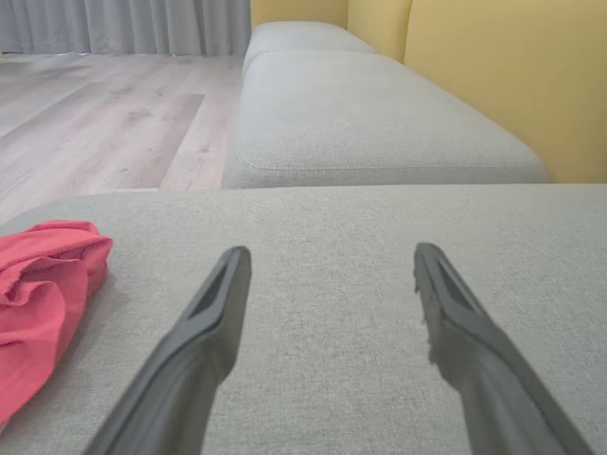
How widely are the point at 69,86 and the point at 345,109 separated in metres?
2.358

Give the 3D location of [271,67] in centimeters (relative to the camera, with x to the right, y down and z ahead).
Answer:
(-9.4, -47.4, 122.5)

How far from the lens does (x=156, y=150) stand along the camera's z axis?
162.3 cm

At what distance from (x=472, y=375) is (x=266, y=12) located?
302.3cm

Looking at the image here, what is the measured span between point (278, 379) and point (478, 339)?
0.651 ft

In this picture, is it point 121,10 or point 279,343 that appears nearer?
point 279,343

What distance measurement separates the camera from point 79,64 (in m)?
3.100

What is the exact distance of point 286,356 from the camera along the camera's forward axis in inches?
10.47

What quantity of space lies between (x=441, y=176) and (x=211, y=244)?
0.431m

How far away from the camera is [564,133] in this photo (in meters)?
0.712

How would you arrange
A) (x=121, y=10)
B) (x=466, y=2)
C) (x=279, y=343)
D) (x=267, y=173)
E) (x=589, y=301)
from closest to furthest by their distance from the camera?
1. (x=279, y=343)
2. (x=589, y=301)
3. (x=267, y=173)
4. (x=466, y=2)
5. (x=121, y=10)

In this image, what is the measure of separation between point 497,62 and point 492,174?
0.412 m

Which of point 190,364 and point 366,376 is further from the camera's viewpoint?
point 366,376

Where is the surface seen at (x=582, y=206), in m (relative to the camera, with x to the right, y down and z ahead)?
(0.313, -0.023, 0.441)

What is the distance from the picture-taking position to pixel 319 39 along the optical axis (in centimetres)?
187.4

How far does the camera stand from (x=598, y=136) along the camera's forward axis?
64.8 cm

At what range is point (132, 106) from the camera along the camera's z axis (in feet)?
7.108

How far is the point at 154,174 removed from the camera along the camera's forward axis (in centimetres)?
143.5

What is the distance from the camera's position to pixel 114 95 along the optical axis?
2.341 m

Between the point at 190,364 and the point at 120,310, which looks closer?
the point at 190,364

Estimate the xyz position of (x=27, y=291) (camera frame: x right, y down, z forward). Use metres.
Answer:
(-0.161, 0.038, 0.249)

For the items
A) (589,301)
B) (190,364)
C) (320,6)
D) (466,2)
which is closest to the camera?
(190,364)

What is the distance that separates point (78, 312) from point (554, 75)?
2.756ft
